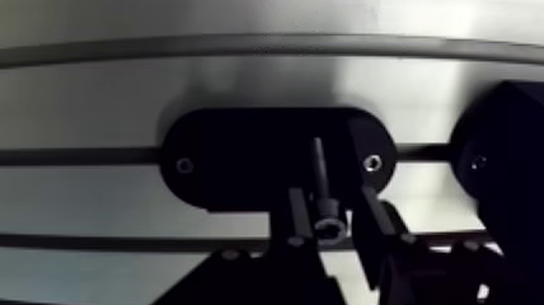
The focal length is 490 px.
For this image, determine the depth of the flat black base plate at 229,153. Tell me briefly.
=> 20.5 cm or so.
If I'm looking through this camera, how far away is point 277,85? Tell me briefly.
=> Roughly 20.8 cm from the viewpoint.
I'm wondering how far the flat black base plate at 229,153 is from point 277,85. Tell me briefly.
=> Just about 3.5 cm.
